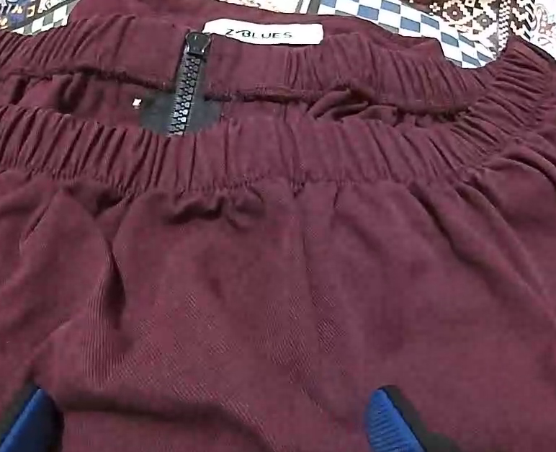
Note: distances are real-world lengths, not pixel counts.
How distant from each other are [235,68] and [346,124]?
53 millimetres

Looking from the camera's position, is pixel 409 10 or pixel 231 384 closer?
pixel 231 384

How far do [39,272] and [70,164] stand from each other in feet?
0.149

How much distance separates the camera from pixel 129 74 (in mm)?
170

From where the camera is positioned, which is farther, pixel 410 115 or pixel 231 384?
pixel 410 115

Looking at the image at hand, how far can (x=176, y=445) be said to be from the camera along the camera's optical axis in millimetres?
94

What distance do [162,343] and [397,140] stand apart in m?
0.112

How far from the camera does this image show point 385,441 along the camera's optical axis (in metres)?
0.096

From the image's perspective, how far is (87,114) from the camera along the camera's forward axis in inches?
6.49

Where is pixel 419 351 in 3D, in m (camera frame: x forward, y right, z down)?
(0.121, 0.042, 0.035)

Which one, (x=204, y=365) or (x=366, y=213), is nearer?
(x=204, y=365)

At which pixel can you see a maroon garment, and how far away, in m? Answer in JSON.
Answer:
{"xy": [256, 290], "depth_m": 0.125}

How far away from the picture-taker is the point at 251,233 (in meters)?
0.137

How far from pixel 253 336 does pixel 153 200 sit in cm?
5.6

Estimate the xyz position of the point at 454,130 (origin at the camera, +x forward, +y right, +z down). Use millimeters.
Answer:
(172, 73, -40)

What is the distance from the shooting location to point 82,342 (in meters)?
0.104

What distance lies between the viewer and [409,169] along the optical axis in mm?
157

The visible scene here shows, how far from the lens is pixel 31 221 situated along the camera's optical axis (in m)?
0.128
